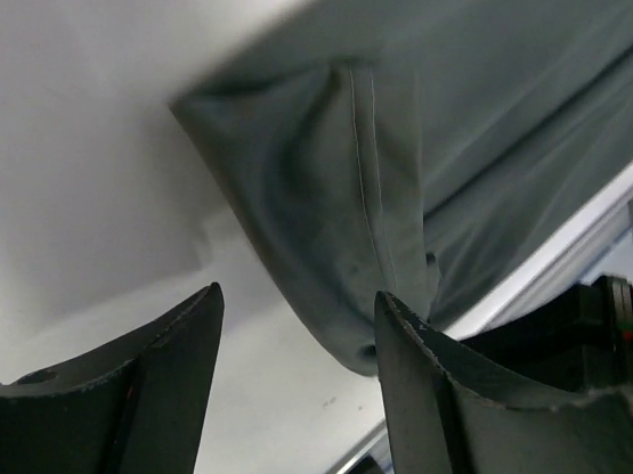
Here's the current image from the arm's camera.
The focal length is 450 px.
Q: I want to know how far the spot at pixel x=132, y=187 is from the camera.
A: Around 0.131 m.
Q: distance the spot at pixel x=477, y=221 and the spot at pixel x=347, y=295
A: Around 0.098 m.
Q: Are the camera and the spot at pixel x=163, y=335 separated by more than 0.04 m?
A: yes
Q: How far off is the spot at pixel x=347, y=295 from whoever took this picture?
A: Somewhere near 0.200 m.
